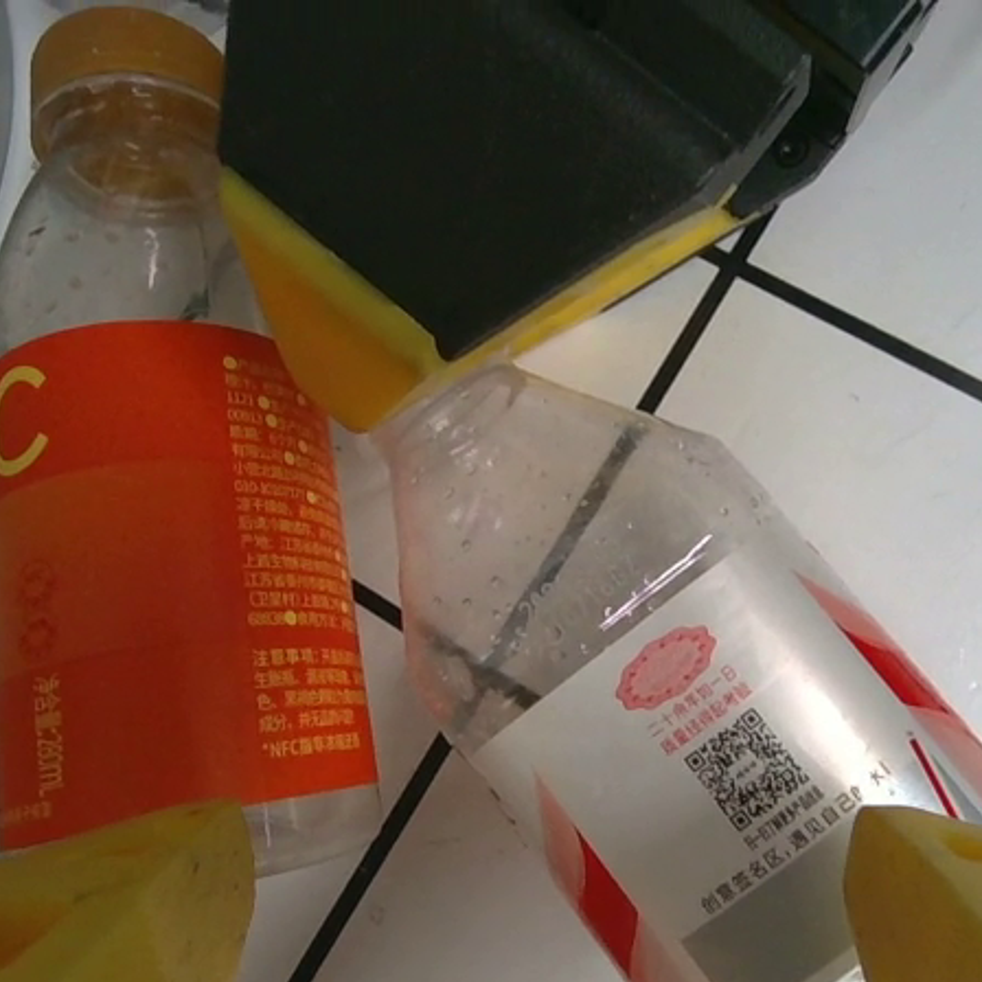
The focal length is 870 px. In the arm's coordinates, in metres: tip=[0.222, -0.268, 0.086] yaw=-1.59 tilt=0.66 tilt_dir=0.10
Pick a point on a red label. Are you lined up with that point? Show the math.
Red label: at (176, 641)
Spot straight below the gripper: (560, 822)
Error right in the image ≈ -0.053 m
Error up in the image ≈ 0.024 m
Image right, in the arm's axes = (cos(yaw), sin(yaw)) = (cos(-1.59), sin(-1.59)) = (-0.019, -1.000)
Image up, in the arm's axes = (-sin(yaw), cos(yaw)) = (1.000, -0.019)
Move = error right × image right + error up × image up = -0.053 × (-0.019, -1.000) + 0.024 × (1.000, -0.019) = (0.025, 0.053) m
Target = tip + move = (0.222, -0.268) + (0.025, 0.053) = (0.247, -0.215) m
Distance to move = √(0.025² + 0.053²) = 0.059 m
Lined up (within 0.02 m)? 0.059 ≥ 0.02, so no
